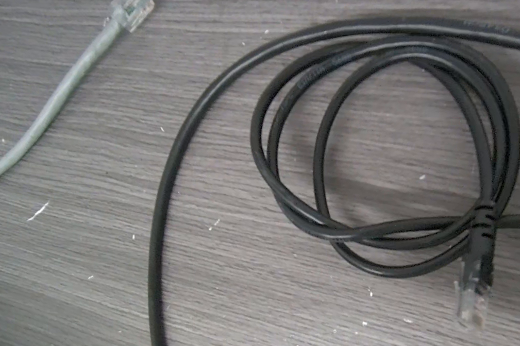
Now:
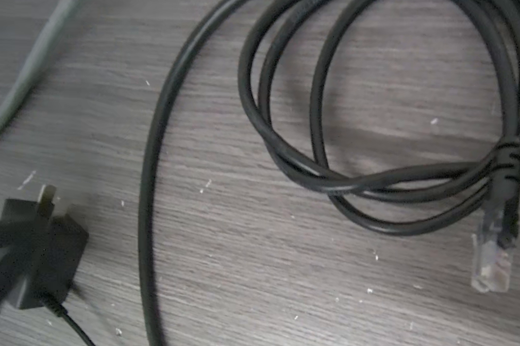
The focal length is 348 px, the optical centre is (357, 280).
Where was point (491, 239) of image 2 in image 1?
[470, 287]
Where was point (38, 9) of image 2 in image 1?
[60, 56]
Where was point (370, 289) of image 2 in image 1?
[365, 322]
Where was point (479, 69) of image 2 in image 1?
[461, 135]
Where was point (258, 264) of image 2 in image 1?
[262, 297]
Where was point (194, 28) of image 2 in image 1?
[208, 84]
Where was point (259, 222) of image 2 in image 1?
[264, 259]
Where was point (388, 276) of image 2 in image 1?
[381, 311]
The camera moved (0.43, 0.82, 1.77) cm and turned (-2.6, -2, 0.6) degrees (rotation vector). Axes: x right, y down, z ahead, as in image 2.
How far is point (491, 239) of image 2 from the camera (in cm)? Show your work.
Same point in image 1: (470, 287)
Lens distortion: small
Corrected for the turn = (470, 287) rotated by (2.6, 2, -0.6) degrees = (484, 270)
Shift in y = 270 - 239 = 31 px
Pixels from centre = 270 - 280 = -10 px
Depth = (focal length * move down - pixels from centre * move ahead) / shift = (348 * 0.82 - (-10) * 1.77) / 31 = (285.36 - (-17.7)) / 31 = 303.06 / 31 = 9.8 cm
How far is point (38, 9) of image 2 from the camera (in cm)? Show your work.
Same point in image 1: (60, 56)
Lens distortion: small, but non-square pixels can throw off triangulation
Estimated depth: about 20.7 cm
